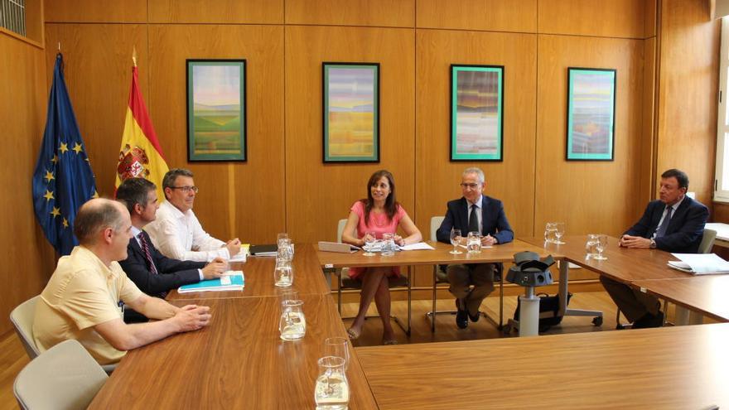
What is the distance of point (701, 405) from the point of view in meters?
1.59

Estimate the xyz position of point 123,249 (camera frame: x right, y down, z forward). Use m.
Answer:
(-0.96, 0.18, 2.30)

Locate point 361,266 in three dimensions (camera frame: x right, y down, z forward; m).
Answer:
(-0.02, 0.40, 3.74)

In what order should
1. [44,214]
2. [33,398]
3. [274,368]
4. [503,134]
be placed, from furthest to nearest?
[503,134]
[44,214]
[274,368]
[33,398]

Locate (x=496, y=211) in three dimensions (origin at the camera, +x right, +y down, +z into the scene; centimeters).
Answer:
(107, 5, 467)

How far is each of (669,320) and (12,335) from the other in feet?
18.0

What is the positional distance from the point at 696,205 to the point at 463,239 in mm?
1764

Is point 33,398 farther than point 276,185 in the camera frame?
No

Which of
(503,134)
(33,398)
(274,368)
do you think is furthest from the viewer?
(503,134)

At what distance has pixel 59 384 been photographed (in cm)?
169

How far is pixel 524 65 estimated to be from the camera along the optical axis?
577 cm

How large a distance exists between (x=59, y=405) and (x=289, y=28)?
4328 mm

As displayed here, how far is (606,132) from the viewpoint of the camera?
602cm

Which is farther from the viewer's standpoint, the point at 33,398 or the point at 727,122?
the point at 727,122

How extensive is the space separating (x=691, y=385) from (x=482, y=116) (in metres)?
4.26

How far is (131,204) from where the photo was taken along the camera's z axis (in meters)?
2.96

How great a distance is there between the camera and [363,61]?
5.49 meters

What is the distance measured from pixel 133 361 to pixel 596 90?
541 centimetres

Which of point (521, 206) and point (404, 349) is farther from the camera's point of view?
point (521, 206)

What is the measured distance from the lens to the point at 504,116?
19.0ft

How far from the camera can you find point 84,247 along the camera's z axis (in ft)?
7.29

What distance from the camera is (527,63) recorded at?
577 centimetres

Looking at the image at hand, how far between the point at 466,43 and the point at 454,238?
247cm
